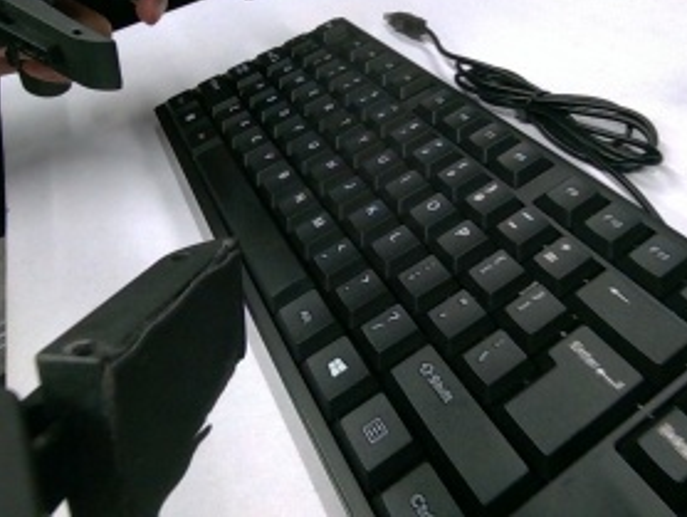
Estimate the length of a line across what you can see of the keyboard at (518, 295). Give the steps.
Physical size: about 13.0 cm
Endpoints: (294, 402), (667, 225)
Size in pixels = sqrt((667 - 294)^2 + (402 - 225)^2) = 413 px
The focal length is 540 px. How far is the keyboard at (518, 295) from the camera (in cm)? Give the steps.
Distance from the camera = focal length * physical size / size in pixels = 540 * 13.0 / 413 = 17.0 cm
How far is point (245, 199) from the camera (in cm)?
23.0
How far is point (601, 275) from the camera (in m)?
0.16
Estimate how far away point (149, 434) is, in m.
0.06
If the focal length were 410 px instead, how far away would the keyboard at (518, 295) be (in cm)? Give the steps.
Distance from the camera = focal length * physical size / size in pixels = 410 * 13.0 / 413 = 12.9 cm
